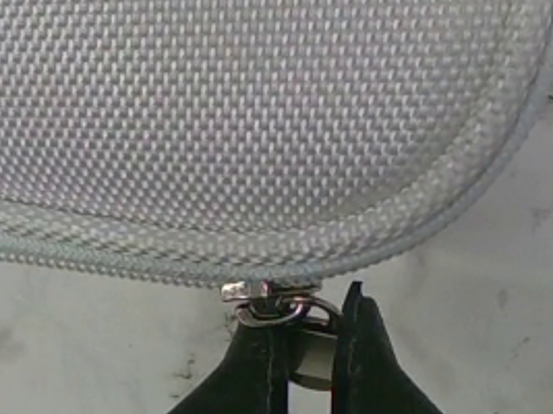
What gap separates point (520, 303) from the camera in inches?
7.40

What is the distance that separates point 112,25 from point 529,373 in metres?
0.135

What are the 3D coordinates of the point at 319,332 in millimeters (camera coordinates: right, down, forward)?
(7, 19, 124)

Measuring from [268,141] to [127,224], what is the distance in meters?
0.021

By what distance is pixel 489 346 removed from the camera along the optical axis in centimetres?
19.2

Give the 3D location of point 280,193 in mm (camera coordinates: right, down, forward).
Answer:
(1, -2, 99)

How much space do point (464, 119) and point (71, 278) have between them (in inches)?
6.15

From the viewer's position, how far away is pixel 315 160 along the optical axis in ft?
0.318

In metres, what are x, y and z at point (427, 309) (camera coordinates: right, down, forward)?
(0.037, 0.025, 0.196)

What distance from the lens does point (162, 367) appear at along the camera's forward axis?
8.76 inches

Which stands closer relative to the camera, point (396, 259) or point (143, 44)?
point (143, 44)

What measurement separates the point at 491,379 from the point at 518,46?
122 millimetres

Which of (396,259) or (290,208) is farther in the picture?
(396,259)

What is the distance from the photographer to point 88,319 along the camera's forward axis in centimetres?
22.7

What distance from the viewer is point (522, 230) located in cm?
18.4

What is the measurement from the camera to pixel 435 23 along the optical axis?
0.303 feet

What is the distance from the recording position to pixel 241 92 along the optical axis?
98 millimetres

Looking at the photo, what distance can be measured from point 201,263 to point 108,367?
0.135 meters

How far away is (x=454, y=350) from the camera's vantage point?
19.5cm

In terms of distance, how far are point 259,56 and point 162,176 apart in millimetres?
19

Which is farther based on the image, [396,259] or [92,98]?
[396,259]
